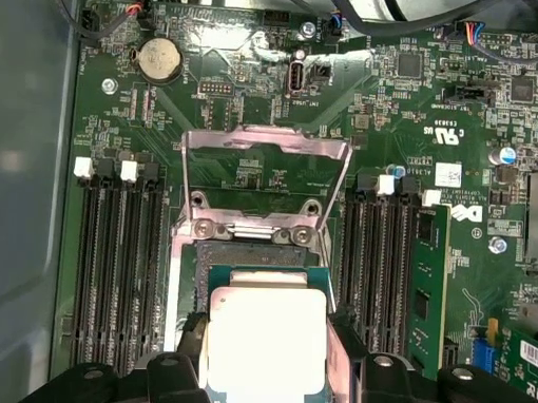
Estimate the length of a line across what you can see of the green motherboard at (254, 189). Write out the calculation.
Physical size ≈ 22.5 cm
Edge pixels: (68, 189), (528, 190)
Size in the image = √((528 - 68)² + (190 - 189)²) = 460 px
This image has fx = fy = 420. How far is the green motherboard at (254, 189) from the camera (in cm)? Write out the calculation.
Distance = focal length · physical size / size in the image = 420 · 22.5 / 460 = 20.5 cm
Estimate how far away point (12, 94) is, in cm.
15.1
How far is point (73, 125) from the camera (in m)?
0.202
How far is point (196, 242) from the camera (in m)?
0.199
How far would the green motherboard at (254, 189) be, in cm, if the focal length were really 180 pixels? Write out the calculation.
Distance = focal length · physical size / size in the image = 180 · 22.5 / 460 = 8.8 cm
